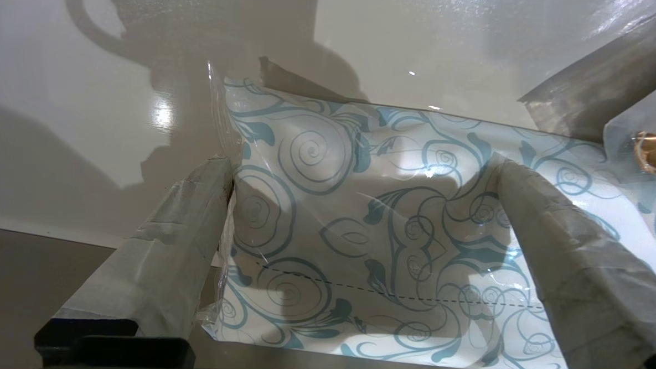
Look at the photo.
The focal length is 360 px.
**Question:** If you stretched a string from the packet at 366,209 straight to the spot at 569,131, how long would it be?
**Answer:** 105 mm

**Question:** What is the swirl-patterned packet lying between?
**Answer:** The two gripper fingers

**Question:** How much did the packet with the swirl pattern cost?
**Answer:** I can't tell its price from the photo.

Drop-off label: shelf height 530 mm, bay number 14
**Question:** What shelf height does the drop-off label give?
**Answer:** 530 mm

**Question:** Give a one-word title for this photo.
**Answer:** Packaging

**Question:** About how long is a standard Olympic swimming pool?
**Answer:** An Olympic swimming pool is 50 metres long.

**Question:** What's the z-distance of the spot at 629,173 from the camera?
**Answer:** 154 mm

